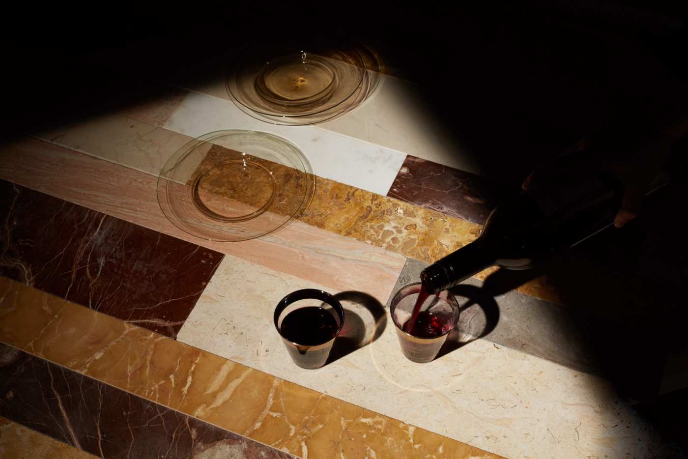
Is the glass plate seen at [235, 185] at less than 2.7 meters from the camera? Format: JSON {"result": true}
Can you see whether the point at [160, 151] or the wine bottle seen at [534, 228] is farther from the camera? Format: JSON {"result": "point at [160, 151]"}
Of the point at [23, 363] and the point at [49, 22], which lies nearer to the camera? Format: JSON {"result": "point at [23, 363]"}
what's the real distance the wine bottle seen at [534, 228] to the glass plate seen at [235, 185]
Use meters. Format: JSON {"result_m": 0.386}
Can you tell how far the point at [101, 87] is from the camera, in meters? Format: JSON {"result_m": 1.249}
